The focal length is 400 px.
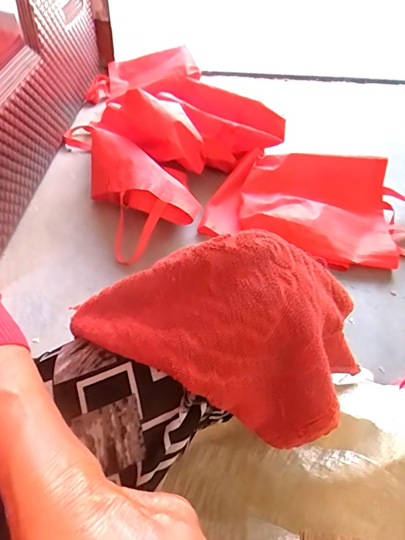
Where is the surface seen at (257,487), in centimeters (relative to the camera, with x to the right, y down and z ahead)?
(5.3, 21.3, 39.6)

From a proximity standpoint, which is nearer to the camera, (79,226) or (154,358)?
(154,358)

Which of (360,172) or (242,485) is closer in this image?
(242,485)

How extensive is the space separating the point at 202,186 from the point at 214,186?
3.5cm

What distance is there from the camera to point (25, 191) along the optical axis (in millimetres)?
1024

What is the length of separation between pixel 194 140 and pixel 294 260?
0.80 m

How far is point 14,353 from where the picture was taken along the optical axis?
28.0 cm

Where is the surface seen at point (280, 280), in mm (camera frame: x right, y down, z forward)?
(62, 8, 320)

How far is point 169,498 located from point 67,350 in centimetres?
17.0

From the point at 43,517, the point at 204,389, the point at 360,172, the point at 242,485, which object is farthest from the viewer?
the point at 360,172

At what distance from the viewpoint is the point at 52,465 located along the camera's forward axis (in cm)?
21.6

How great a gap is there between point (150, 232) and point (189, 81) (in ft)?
2.27

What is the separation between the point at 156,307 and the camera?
0.32 m

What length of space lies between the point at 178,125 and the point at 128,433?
0.89 meters

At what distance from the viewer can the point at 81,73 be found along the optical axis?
1.45 meters

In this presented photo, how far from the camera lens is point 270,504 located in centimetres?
38.8

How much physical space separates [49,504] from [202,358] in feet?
0.44

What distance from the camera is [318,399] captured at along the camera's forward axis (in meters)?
0.32

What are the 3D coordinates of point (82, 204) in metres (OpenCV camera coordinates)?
(-0.332, -0.180, 1.115)

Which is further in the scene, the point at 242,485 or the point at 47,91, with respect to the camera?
the point at 47,91

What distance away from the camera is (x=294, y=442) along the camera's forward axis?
341mm

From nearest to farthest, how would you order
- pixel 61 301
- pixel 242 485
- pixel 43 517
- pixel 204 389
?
pixel 43 517, pixel 204 389, pixel 242 485, pixel 61 301

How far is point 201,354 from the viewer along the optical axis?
0.982 ft
